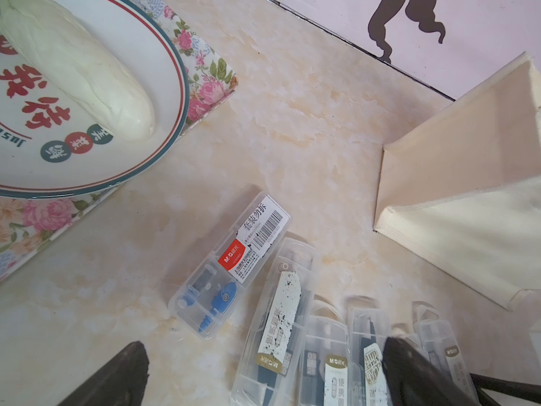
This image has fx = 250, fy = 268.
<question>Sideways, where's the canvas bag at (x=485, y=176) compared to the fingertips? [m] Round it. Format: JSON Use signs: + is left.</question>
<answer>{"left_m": -0.18}</answer>
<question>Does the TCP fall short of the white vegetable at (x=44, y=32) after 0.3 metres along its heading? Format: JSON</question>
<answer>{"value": false}</answer>
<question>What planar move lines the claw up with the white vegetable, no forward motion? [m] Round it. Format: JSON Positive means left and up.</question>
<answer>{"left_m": 0.15, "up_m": 0.11}</answer>
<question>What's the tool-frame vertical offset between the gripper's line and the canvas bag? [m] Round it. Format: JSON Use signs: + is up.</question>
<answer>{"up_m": 0.02}</answer>
